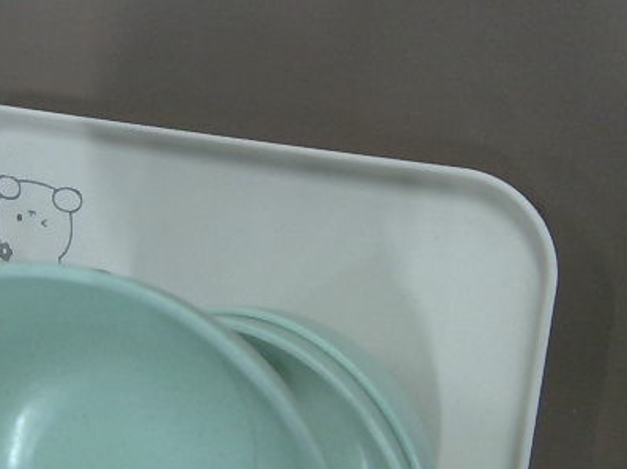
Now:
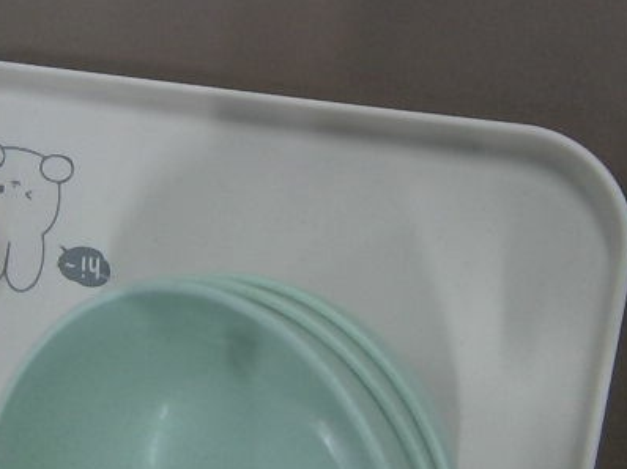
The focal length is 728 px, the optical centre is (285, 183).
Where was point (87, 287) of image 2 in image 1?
hidden
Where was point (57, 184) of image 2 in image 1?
[69, 214]
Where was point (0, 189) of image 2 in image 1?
[19, 218]
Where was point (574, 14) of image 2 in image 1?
[504, 64]
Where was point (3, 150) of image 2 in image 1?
[19, 183]
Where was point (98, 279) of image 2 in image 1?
hidden
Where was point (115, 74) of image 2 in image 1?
[112, 115]
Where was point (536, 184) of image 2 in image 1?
[477, 214]
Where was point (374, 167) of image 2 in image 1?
[340, 199]
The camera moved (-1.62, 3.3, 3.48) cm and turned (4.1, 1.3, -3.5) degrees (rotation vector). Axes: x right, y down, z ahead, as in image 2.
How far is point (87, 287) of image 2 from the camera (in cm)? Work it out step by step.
In image 1: hidden, so can't triangulate
Depth by eye ≈ 30.4 cm
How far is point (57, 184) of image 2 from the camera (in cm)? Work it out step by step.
In image 1: (69, 214)
Lens distortion: small
Without the rotation = (69, 214) rotated by (-4.1, -1.3, 3.5) degrees = (47, 253)
Parallax in y = 253 - 184 = 69 px
Pixels from centre = 253 - 183 = 70 px
Depth = (focal length * move down - pixels from centre * move ahead) / parallax = (728 * 3.3 - 70 * 3.48) / 69 = (2402.4 - 243.6) / 69 = 2158.8 / 69 = 31.3 cm
